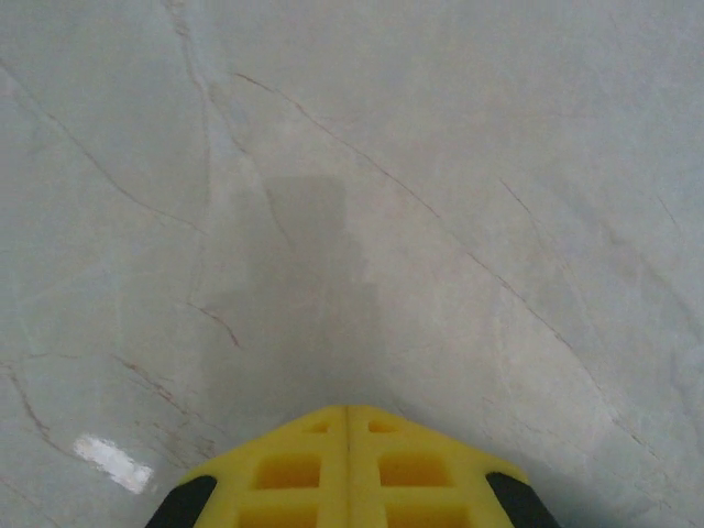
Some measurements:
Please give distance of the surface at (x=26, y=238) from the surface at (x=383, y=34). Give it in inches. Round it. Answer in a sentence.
The direct distance between the surface at (x=26, y=238) and the surface at (x=383, y=34) works out to 4 in.

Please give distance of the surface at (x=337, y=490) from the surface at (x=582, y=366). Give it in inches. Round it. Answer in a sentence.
The direct distance between the surface at (x=337, y=490) and the surface at (x=582, y=366) works out to 4 in.

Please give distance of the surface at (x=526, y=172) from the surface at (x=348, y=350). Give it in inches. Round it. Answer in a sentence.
The direct distance between the surface at (x=526, y=172) and the surface at (x=348, y=350) works out to 3 in.

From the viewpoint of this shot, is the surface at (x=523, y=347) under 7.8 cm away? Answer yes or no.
No.

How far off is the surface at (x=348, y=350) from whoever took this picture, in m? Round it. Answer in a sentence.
Relative to the camera, the surface at (x=348, y=350) sits at a depth of 0.13 m.

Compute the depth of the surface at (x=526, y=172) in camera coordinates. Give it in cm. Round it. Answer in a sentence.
The surface at (x=526, y=172) has a depth from the camera of 13 cm.

